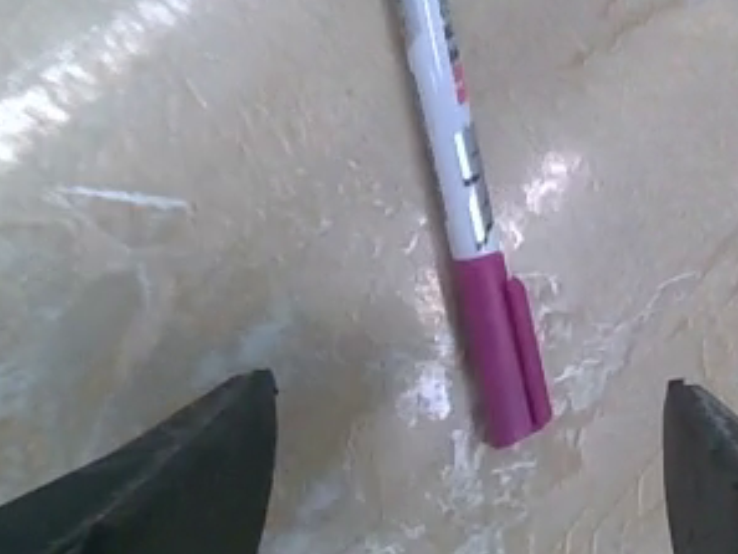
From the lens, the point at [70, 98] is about 0.19 m away.
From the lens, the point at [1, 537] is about 0.09 m away.
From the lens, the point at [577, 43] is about 0.21 m away.
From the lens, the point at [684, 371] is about 0.22 m away.
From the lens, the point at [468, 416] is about 0.21 m away.
